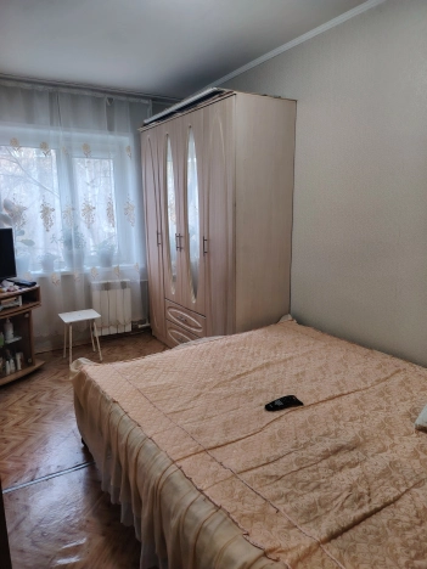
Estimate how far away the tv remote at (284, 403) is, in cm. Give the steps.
Endpoints: (264, 408), (301, 400)
True size ≈ 17.1 cm
Apparent size = √((301 − 264)² + (408 − 400)²) = 38 px
Focal length ≈ 390 px
Distance from the camera = focal length × true size / apparent size = 390 × 17.1 / 38 = 175.5 cm
